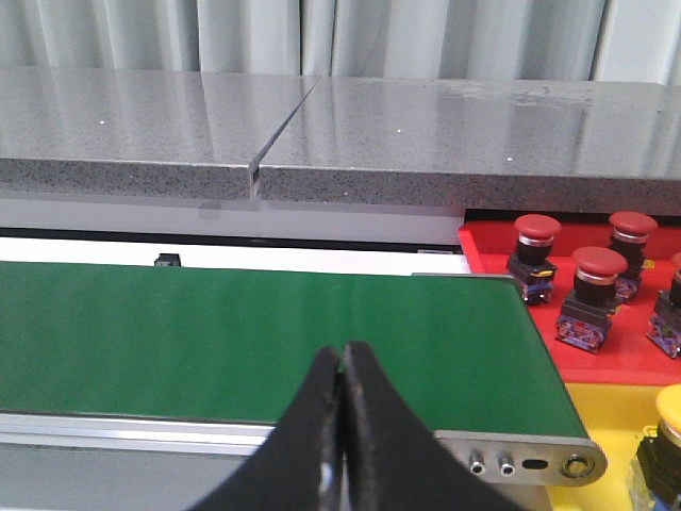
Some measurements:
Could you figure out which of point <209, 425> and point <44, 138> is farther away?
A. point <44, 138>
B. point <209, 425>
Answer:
A
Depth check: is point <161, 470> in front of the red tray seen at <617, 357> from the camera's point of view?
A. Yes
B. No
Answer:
A
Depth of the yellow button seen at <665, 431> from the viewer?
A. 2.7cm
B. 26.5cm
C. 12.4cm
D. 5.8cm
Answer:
B
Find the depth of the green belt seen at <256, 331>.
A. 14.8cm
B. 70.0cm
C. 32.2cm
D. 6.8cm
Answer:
C
